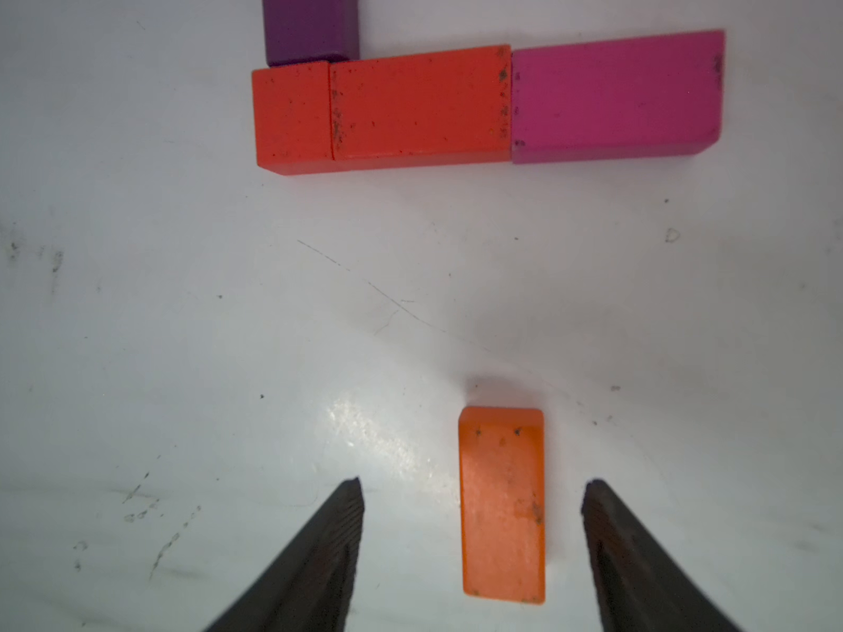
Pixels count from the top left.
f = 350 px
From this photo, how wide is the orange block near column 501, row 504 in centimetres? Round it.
3
